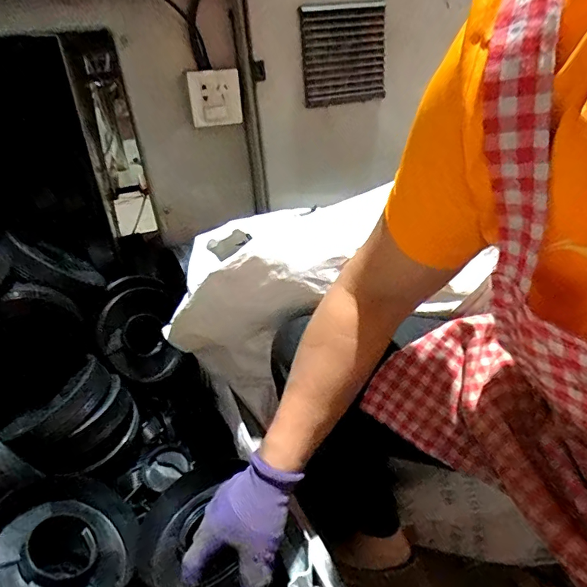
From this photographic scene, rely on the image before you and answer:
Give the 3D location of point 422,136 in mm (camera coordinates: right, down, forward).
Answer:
(79, -97, 270)

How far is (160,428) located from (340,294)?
0.467 metres

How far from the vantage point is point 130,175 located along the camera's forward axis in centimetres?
243.0

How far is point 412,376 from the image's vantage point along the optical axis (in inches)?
17.04

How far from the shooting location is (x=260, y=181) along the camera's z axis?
0.828m

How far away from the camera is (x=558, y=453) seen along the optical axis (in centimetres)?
35.1

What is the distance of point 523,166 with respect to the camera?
0.699ft

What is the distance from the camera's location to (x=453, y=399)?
0.431 metres

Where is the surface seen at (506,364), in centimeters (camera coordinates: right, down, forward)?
(19.7, 6.6, 40.7)

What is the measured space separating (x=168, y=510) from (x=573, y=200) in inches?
20.84

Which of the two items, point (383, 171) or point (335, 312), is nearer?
point (335, 312)

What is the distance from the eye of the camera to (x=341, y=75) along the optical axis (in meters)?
0.742

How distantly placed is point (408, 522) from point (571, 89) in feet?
2.013

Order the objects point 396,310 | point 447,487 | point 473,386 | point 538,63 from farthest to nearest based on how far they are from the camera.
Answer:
point 447,487 → point 473,386 → point 396,310 → point 538,63

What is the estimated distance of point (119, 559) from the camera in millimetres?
484

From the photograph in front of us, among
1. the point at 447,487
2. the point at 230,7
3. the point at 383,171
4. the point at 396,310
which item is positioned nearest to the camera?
the point at 396,310

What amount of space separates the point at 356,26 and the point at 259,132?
0.751 ft

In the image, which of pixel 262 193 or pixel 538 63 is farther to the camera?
pixel 262 193

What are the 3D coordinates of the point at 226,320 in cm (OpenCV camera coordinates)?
(-8.2, 3.3, 53.8)

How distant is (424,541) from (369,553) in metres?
0.105

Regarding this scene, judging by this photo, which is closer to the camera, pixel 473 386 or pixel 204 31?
pixel 473 386

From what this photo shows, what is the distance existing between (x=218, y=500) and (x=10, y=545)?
211 mm

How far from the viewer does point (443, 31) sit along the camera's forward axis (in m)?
0.766
